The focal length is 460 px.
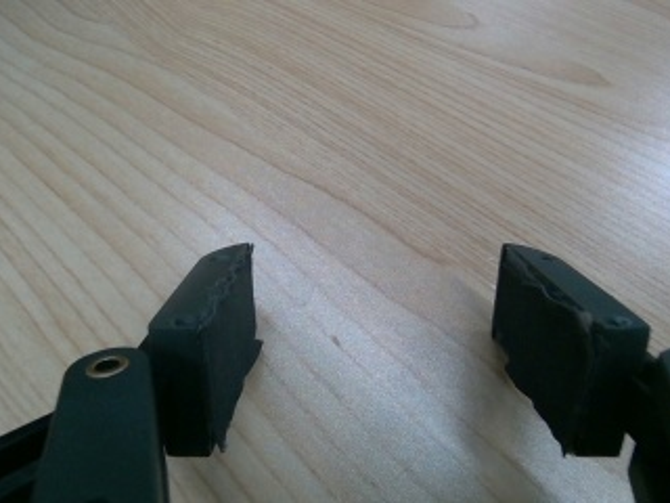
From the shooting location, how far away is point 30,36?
6.71 inches

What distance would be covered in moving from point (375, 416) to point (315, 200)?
0.199ft

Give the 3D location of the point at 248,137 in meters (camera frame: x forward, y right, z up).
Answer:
(0.142, -0.027, 0.036)

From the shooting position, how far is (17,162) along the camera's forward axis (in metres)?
0.139

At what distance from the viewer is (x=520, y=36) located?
0.546ft

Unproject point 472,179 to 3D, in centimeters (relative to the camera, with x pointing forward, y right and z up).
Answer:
(13.3, 4.0, 2.1)

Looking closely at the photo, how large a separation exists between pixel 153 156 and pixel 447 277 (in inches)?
3.70

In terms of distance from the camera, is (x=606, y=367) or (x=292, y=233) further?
(x=292, y=233)

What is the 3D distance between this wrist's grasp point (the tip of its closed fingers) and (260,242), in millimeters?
33

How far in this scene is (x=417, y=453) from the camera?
0.313 feet

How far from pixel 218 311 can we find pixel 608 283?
98mm

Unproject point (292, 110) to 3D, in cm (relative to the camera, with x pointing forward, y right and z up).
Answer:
(14.8, -1.4, 4.6)

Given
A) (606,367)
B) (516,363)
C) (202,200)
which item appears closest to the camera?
(606,367)

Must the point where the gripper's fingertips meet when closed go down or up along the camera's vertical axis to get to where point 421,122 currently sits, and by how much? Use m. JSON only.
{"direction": "up", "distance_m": 0.047}

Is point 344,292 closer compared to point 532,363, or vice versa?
point 532,363

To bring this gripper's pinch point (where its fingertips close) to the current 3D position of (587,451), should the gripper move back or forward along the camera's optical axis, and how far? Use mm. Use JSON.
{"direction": "back", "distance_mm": 46}

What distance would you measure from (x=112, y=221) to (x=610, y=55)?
0.175 m

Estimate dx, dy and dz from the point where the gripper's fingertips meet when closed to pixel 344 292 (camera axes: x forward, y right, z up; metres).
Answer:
(0.003, -0.007, -0.004)

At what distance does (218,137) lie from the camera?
5.61 inches

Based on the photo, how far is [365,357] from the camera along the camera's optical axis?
106mm

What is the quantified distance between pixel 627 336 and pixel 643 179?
94mm

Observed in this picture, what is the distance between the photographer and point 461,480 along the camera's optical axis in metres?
0.092

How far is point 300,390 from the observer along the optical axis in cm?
10.3

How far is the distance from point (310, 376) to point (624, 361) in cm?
6.4

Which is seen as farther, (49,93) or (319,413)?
(49,93)

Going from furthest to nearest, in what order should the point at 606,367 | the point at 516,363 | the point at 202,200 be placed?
1. the point at 202,200
2. the point at 516,363
3. the point at 606,367

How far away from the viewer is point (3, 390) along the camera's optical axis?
0.340 feet
